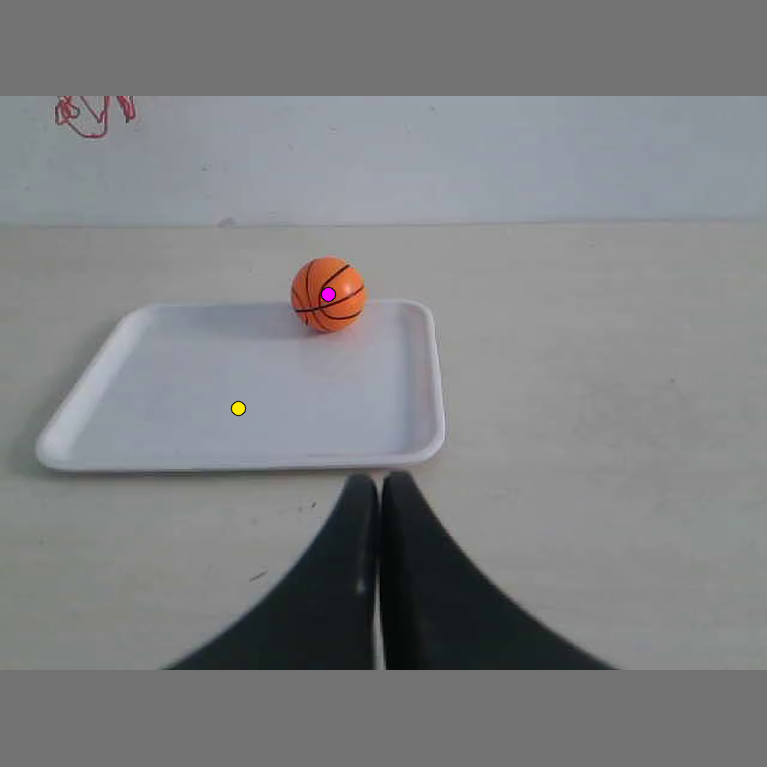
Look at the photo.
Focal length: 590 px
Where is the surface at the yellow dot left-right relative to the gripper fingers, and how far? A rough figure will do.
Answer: From here, 95mm to the left.
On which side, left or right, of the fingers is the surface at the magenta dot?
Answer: Easy: left.
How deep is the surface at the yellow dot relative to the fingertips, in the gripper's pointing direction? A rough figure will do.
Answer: About 273mm, forward only.
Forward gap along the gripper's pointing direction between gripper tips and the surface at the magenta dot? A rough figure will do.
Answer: The surface at the magenta dot: 335mm.
